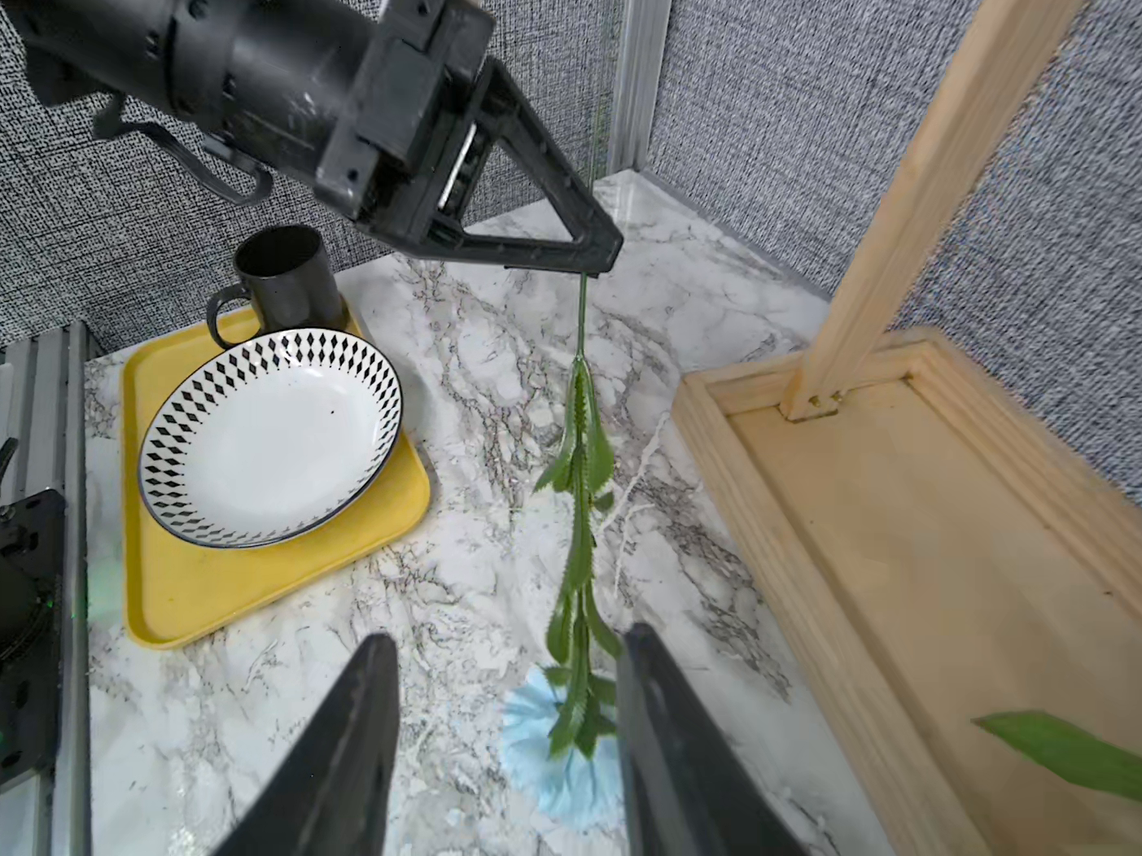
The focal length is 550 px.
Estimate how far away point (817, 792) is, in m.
0.31
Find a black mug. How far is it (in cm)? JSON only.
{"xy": [297, 278], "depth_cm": 50.5}
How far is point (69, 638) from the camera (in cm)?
38.0
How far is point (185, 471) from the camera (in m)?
0.45
